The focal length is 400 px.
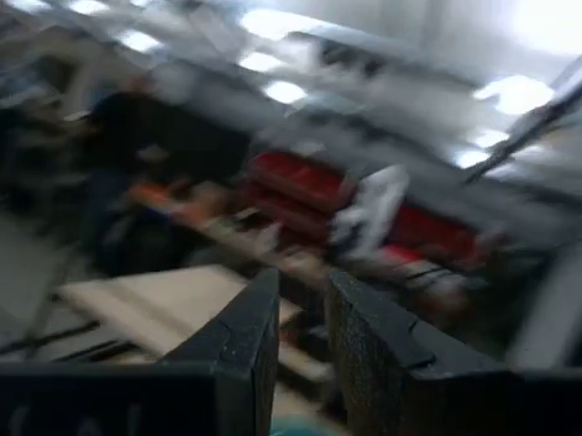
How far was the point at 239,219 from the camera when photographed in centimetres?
342.5

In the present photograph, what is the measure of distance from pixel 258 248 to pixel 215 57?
209.9 centimetres

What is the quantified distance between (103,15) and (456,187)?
12.667 ft

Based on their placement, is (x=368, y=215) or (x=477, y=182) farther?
(x=477, y=182)

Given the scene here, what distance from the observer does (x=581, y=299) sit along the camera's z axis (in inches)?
151.02

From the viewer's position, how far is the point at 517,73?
319.8 cm

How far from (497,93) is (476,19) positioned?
76.9 centimetres

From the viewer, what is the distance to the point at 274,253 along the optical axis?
2860 mm

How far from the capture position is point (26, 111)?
347.7 cm

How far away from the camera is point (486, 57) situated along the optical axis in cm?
318.7

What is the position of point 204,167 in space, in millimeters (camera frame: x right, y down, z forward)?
(-842, -490, 3846)

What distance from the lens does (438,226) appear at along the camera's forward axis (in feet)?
13.07

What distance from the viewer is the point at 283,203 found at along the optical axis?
3.75m

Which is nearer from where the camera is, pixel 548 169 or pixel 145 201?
pixel 145 201

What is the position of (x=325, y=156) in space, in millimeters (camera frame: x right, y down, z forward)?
(335, -609, 3982)

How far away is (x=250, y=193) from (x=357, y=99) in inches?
53.64

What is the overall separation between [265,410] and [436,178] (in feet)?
13.92

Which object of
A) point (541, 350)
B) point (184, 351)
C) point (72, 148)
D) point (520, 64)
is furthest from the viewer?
point (541, 350)

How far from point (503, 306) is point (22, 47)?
16.797ft

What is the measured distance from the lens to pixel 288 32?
376.0cm

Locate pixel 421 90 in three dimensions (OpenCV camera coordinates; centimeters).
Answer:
(121.7, -118.8, 380.0)

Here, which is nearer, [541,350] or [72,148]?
[72,148]

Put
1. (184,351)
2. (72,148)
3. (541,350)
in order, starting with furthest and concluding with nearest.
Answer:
(541,350) > (72,148) > (184,351)
